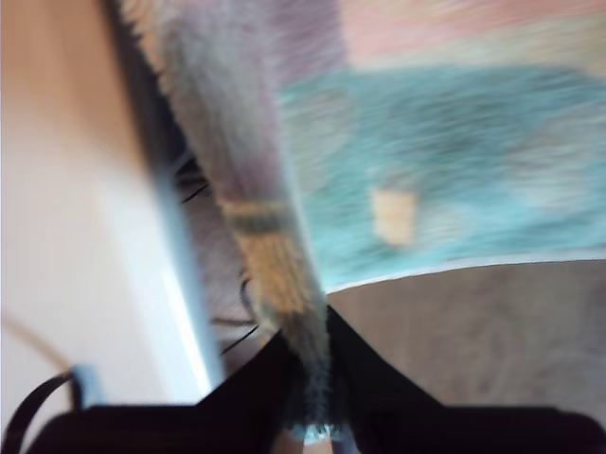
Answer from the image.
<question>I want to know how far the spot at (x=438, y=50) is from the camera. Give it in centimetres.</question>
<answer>About 13.4 cm.</answer>
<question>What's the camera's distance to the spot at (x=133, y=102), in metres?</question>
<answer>Close to 0.156 m.</answer>
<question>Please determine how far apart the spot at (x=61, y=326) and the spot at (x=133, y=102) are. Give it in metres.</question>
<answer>I get 0.115 m.</answer>
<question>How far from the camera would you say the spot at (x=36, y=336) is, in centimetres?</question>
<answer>20.4 cm, roughly.</answer>
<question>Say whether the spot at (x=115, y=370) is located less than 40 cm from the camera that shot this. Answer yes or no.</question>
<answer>Yes.</answer>
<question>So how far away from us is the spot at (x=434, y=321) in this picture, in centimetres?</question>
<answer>17.9 cm from the camera.</answer>
